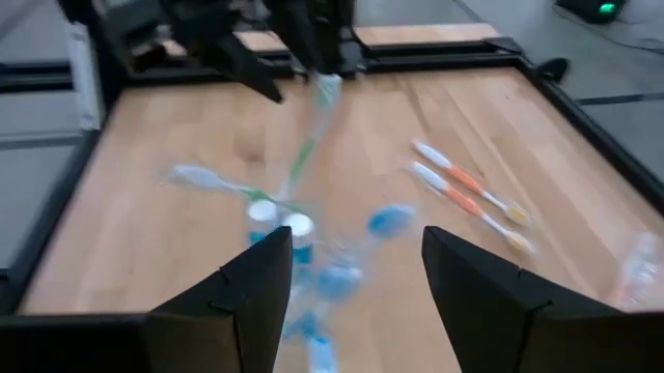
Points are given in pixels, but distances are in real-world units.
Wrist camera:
line length the spot at pixel (447, 61) to the spot at pixel (178, 17) - 52 cm
line length the spot at pixel (605, 67) to the spot at pixel (171, 335) - 313 cm
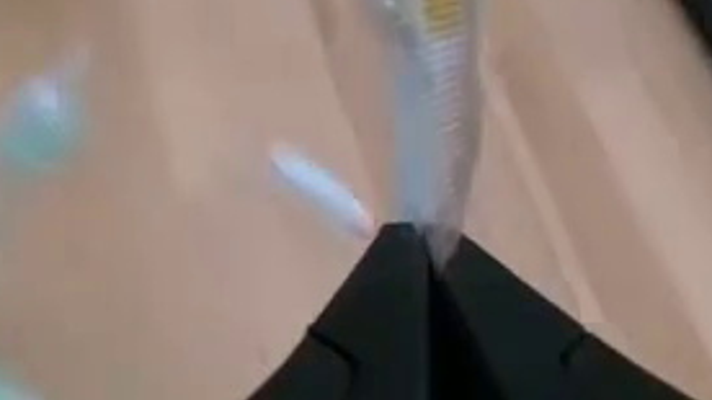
line length the spot at pixel (586, 55) to the spot at pixel (501, 360) - 43 cm
line length the spot at pixel (14, 11) to the spot at pixel (171, 99) - 9 cm
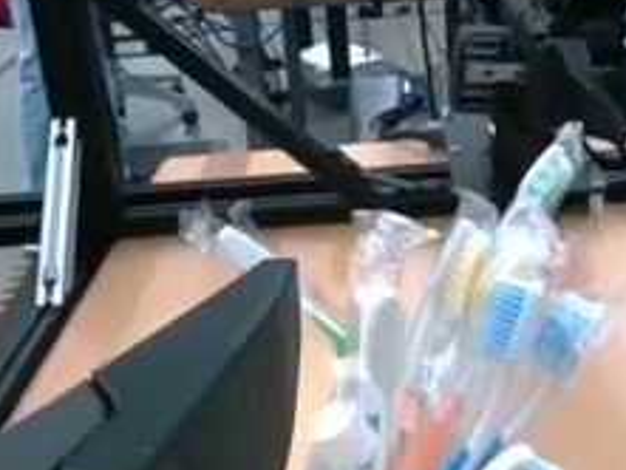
line length the spot at pixel (372, 69) to the spot at pixel (383, 188) - 281 cm
line length the spot at pixel (417, 168) to the spot at pixel (443, 210) - 7 cm
